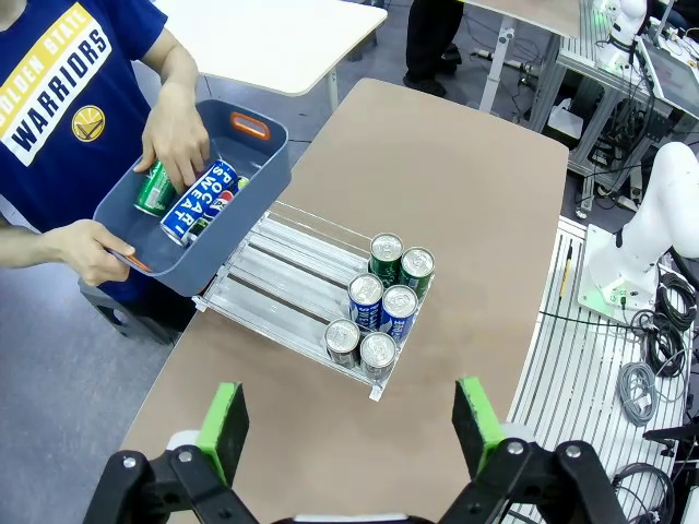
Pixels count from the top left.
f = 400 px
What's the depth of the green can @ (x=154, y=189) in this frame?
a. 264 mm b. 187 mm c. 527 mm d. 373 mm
c. 527 mm
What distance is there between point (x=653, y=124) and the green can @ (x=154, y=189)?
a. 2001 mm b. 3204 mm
a. 2001 mm
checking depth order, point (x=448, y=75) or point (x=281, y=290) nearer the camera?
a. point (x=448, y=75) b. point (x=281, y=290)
b. point (x=281, y=290)
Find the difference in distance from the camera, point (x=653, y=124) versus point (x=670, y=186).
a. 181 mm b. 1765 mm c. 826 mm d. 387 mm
c. 826 mm
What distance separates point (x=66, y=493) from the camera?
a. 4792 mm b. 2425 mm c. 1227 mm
c. 1227 mm
